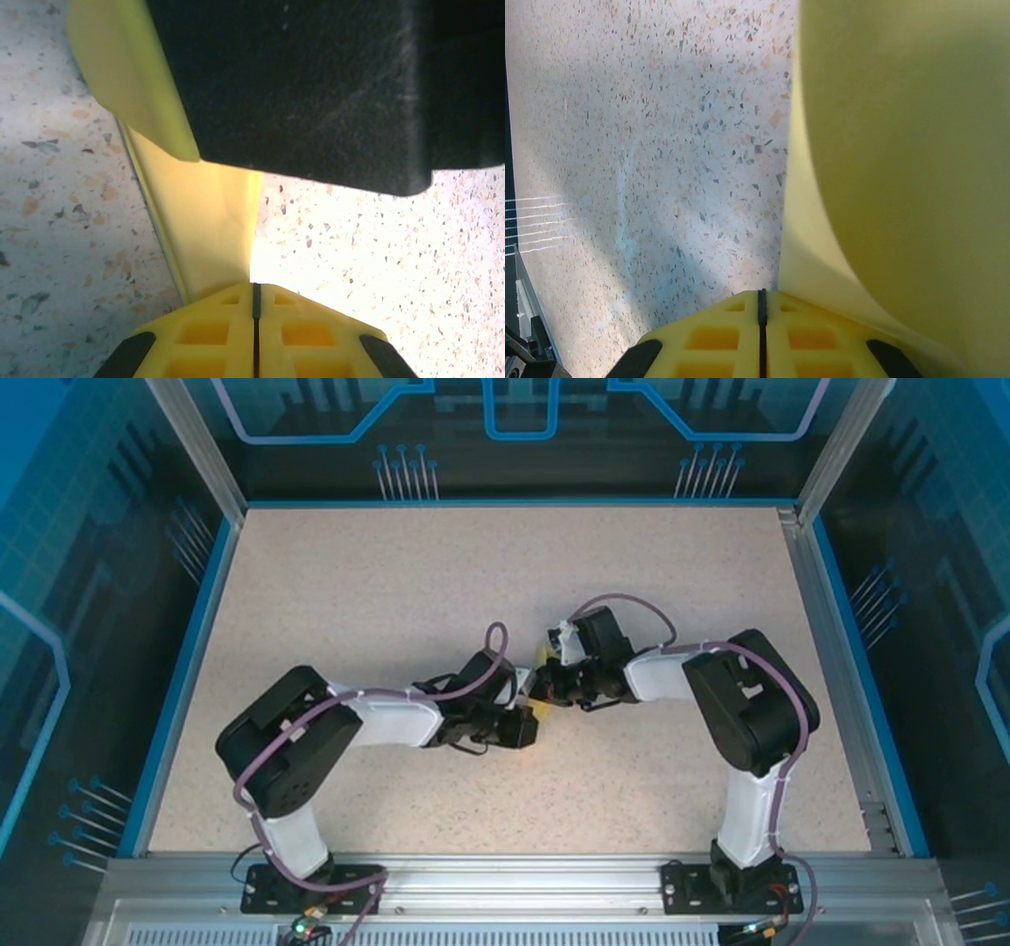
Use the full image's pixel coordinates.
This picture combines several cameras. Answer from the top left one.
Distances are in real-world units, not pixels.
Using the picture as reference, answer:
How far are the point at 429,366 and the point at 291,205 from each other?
11.8cm

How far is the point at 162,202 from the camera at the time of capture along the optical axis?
0.08m

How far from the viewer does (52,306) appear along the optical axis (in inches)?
2.77

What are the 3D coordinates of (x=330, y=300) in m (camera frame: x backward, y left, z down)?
(-0.115, -0.029, 0.042)

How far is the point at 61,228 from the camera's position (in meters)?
0.07

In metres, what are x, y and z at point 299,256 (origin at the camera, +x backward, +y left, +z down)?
(-0.107, -0.016, 0.024)

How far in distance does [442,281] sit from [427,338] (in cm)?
2.9

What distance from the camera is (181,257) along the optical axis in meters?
0.08

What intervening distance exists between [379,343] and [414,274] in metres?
0.10

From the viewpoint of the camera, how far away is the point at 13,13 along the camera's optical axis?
66 millimetres

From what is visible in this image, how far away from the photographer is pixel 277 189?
0.10 metres

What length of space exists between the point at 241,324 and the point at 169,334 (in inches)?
0.59

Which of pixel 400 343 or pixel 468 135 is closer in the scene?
pixel 468 135

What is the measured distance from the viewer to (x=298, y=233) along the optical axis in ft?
0.35

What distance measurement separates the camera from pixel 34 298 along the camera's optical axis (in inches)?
2.70

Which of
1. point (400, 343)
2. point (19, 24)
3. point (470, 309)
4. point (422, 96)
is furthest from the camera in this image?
point (470, 309)

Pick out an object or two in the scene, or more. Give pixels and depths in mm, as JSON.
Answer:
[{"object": "paper", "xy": [206, 212], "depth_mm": 87}]

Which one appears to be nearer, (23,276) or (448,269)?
(23,276)
